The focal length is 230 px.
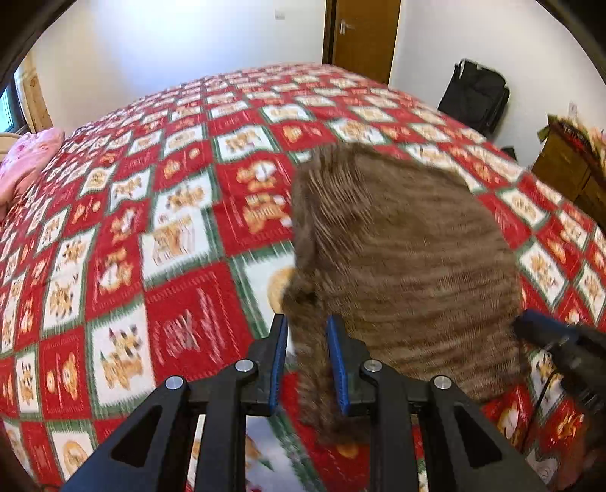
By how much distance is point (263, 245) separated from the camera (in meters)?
0.197

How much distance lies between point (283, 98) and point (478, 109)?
1820 millimetres

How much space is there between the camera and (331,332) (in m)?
0.104

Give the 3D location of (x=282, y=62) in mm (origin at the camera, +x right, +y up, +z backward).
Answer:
(-214, 1837, -1571)

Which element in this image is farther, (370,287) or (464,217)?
(464,217)

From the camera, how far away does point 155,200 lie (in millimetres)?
243

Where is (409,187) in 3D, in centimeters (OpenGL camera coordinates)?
(10.0, 7.0, -20.2)

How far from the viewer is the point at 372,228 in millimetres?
163

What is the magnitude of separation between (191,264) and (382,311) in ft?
0.514

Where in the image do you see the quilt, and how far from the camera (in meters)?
[182,235], 0.205 meters

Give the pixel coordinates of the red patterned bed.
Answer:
[159,242]

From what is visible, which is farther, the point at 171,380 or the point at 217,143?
the point at 217,143

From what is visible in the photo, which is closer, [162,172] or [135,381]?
[135,381]

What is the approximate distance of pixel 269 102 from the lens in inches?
16.13

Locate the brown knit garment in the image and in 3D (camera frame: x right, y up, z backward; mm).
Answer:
[409, 257], at (75, 2, -156)

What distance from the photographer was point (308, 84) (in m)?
0.564

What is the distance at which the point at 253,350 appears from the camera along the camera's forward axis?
9.2 cm

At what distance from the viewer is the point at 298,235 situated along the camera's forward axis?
19.1 centimetres

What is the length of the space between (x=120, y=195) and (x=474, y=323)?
441 mm

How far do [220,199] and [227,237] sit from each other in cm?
5.9
